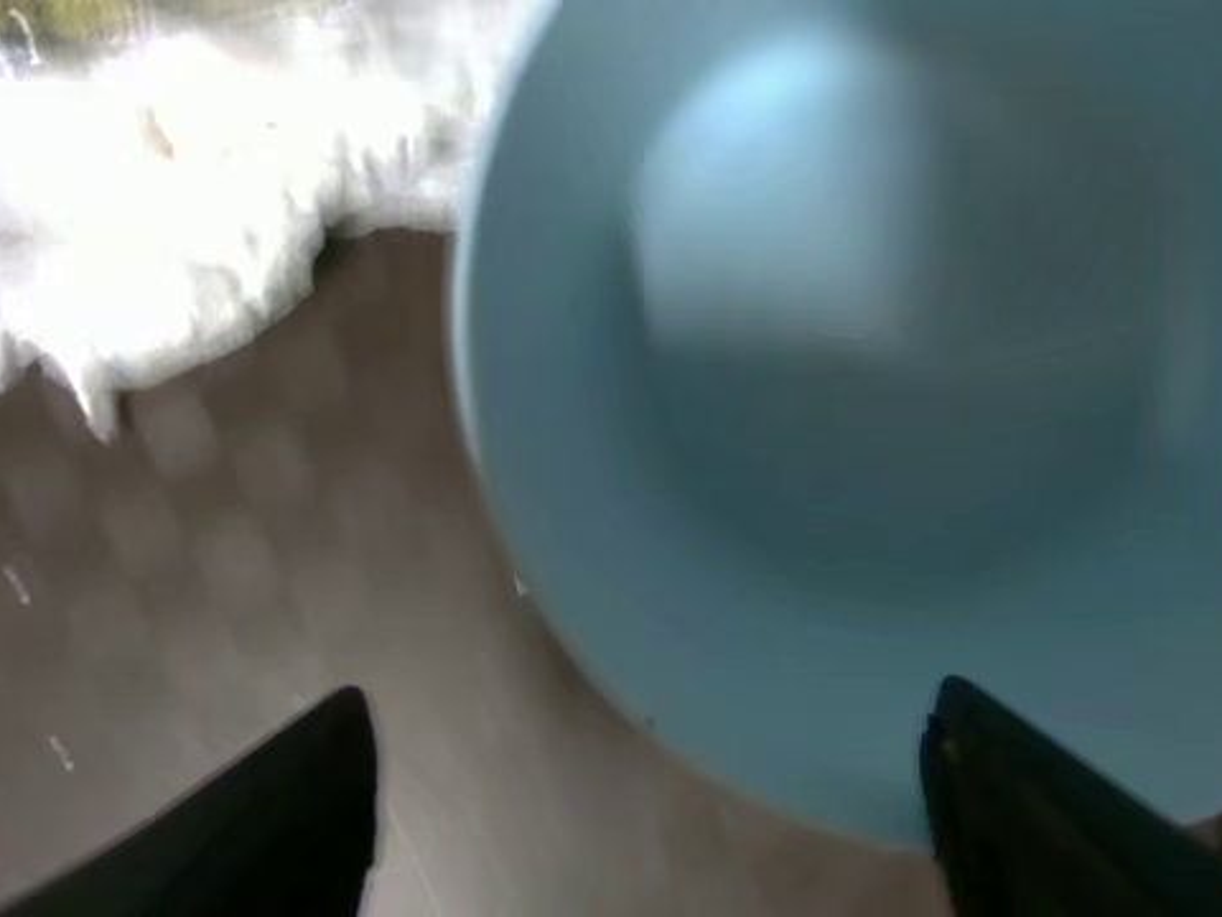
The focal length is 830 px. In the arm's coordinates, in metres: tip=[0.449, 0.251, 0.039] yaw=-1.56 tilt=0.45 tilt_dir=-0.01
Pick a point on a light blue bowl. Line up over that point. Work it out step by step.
Light blue bowl: pixel (958, 304)
Where the gripper would land: (634, 666)
Offset right in the picture ≈ 0.054 m
Offset up in the picture ≈ 0.060 m
Picture right, in the arm's axes = (cos(yaw), sin(yaw)) = (cos(-1.56), sin(-1.56)) = (0.011, -1.000)
Picture up, in the arm's axes = (-sin(yaw), cos(yaw)) = (1.000, 0.011)
Move = offset right * picture right + offset up * picture up = 0.054 * (0.011, -1.000) + 0.060 * (1.000, 0.011) = (0.061, -0.053) m
Goal = tip + move = (0.449, 0.251) + (0.061, -0.053) = (0.510, 0.198) m
Length of the move = sqrt(0.061^2 + (-0.053)^2) = 0.081 m
Lined up already (within 0.02 m)? 0.081 >= 0.02, so no
